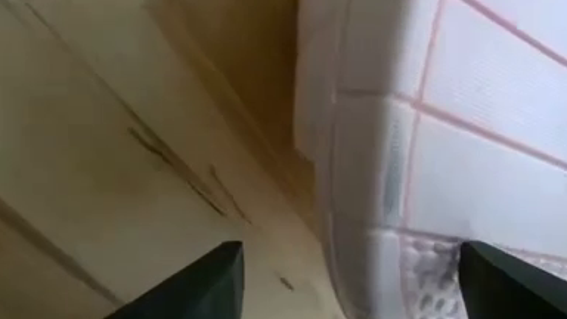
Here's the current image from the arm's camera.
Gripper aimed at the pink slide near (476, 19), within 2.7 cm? no
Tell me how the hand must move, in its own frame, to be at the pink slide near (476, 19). right by 2.2 cm, up by 5.2 cm, forward by 0.7 cm
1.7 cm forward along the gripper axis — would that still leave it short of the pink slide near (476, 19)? no
